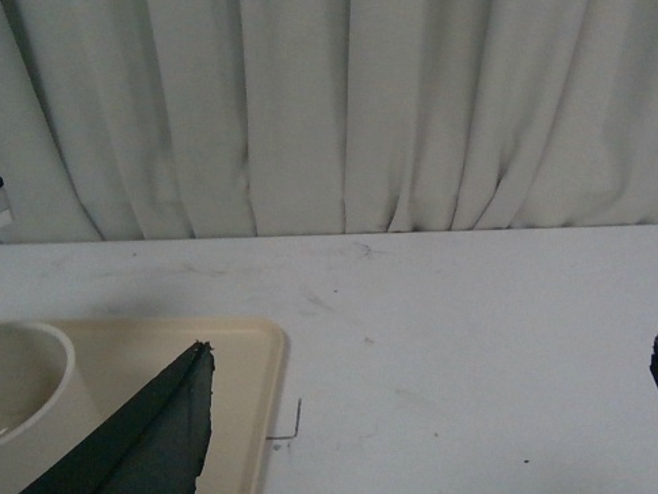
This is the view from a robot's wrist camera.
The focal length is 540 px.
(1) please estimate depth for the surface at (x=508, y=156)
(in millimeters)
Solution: 558
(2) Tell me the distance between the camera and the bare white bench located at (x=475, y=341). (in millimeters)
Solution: 482
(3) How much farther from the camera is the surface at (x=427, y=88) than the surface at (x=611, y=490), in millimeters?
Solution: 156
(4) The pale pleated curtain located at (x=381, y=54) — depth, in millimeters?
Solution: 478
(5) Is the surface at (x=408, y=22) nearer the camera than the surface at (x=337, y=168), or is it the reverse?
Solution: surface at (x=408, y=22)
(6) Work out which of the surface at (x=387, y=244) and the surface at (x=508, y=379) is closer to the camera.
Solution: surface at (x=508, y=379)
